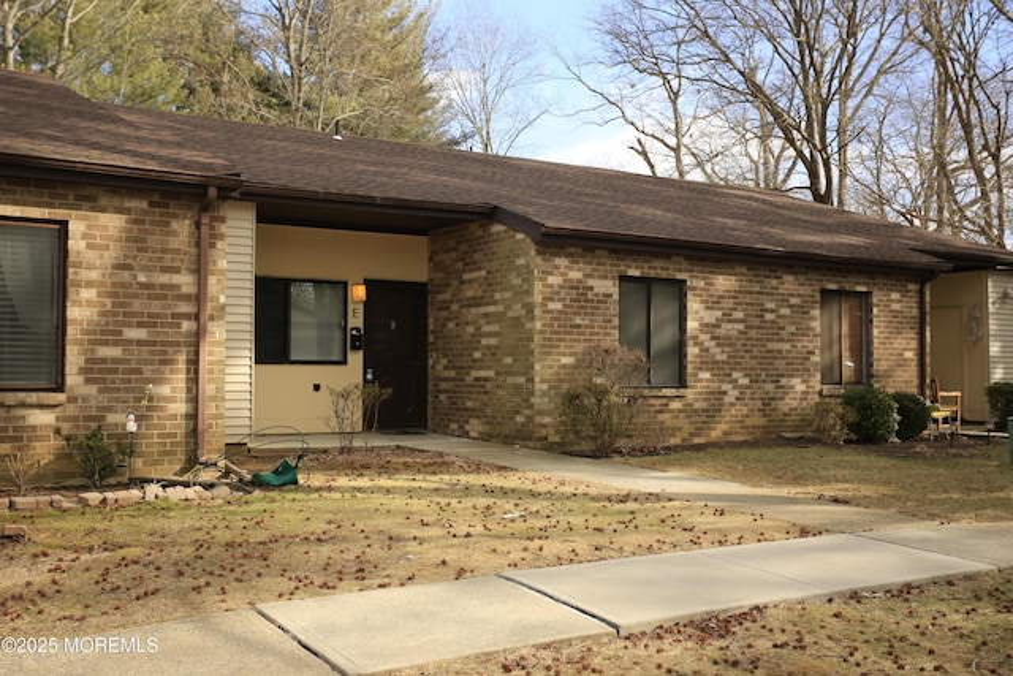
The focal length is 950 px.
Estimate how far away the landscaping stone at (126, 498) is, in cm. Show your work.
Opposite edges: (114, 497), (143, 495)
Actual size ≈ 25.4 cm
Apparent size = sqrt((143 - 114)^2 + (497 - 495)^2) = 29 px
Distance = focal length * actual size / apparent size = 950 * 25.4 / 29 = 832.1 cm
